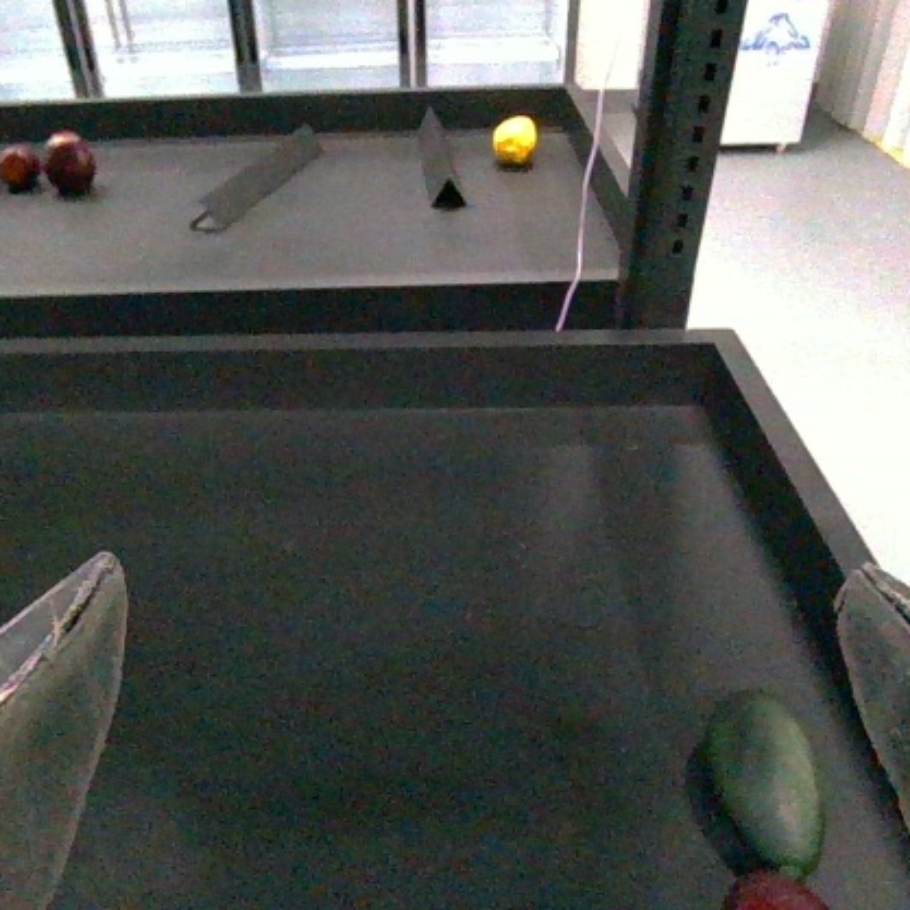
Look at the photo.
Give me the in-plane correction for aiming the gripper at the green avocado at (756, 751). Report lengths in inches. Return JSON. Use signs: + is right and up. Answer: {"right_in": 7.0, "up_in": -13.0}
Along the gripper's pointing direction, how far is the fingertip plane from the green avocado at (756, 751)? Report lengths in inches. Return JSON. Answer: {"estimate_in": 9.2}
